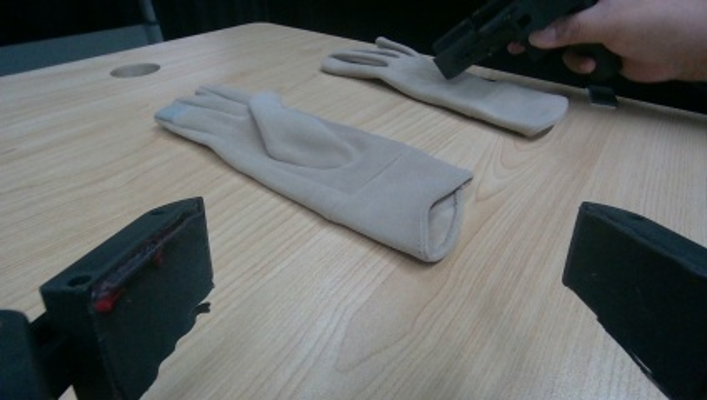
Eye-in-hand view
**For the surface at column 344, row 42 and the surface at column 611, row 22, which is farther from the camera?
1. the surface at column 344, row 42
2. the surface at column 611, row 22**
1.

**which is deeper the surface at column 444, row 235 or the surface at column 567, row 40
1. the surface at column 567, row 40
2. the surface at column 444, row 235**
1.

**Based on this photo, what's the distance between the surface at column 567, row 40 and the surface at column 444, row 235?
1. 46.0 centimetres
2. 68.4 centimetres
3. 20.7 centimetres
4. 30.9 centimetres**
3.

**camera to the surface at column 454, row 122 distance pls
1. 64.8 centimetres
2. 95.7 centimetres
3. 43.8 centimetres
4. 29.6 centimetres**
4.

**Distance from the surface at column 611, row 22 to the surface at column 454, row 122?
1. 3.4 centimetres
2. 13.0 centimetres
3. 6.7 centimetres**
2.

